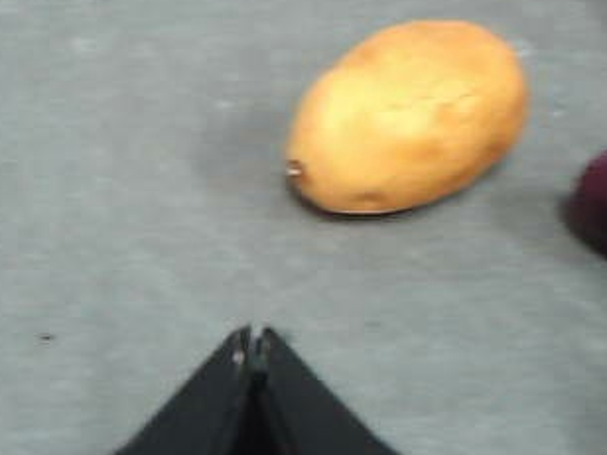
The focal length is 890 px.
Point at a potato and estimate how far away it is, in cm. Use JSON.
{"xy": [420, 107], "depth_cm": 29.1}
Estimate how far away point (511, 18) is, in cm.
44.6
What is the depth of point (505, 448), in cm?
24.1
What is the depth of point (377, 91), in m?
0.293
